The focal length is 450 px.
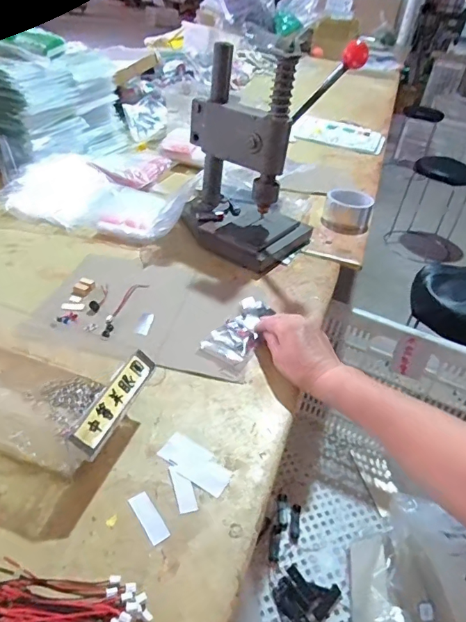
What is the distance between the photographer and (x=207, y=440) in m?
0.458

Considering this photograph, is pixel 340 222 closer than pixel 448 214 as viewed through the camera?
Yes

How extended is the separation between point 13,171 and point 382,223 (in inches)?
86.41

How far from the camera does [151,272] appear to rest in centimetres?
68.5

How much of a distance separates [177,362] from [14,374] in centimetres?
17.9

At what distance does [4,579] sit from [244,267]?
1.682 feet

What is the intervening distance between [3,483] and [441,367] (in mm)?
732

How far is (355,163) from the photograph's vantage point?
1247 millimetres

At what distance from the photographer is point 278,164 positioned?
2.354ft

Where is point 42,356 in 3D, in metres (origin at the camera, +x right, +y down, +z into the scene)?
(-0.218, 0.052, 0.512)

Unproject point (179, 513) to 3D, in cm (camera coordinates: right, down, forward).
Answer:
(-4.7, 17.7, 39.2)

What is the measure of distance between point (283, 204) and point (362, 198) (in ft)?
0.551

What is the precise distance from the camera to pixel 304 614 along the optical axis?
69.5cm

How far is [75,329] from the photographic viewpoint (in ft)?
1.835

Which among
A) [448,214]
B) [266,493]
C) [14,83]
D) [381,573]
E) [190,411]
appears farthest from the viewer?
[448,214]

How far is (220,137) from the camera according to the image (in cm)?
72.5

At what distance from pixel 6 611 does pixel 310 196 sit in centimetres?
88.9

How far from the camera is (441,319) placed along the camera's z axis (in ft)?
4.147

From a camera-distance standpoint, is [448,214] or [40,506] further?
[448,214]

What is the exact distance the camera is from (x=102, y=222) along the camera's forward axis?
0.768 m

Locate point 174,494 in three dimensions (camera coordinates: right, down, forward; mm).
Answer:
(-53, 166, 406)

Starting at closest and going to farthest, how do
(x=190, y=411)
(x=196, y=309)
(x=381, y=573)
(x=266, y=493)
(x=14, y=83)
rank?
(x=266, y=493)
(x=190, y=411)
(x=196, y=309)
(x=381, y=573)
(x=14, y=83)
